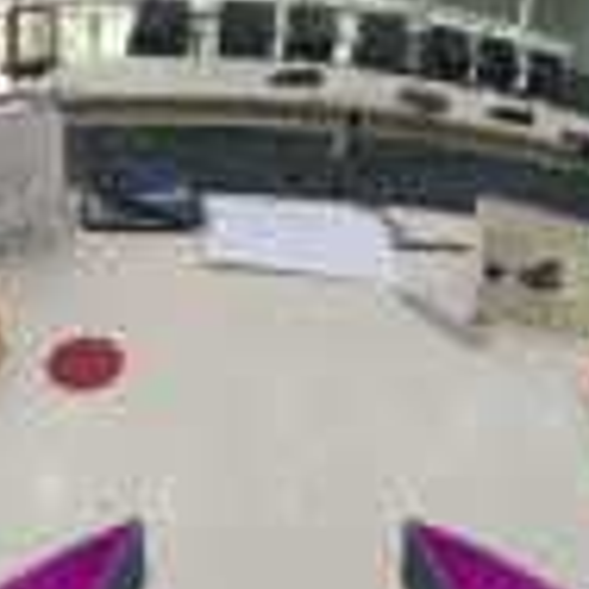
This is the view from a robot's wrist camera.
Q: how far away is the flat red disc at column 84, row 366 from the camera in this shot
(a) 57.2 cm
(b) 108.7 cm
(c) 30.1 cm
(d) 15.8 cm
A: a
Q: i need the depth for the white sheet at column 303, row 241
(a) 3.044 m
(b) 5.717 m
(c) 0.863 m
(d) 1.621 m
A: c
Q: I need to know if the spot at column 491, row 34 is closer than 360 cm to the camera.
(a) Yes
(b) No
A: b
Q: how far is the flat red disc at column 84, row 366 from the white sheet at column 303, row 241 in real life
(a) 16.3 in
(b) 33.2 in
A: a
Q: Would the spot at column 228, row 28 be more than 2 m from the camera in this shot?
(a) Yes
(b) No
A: a
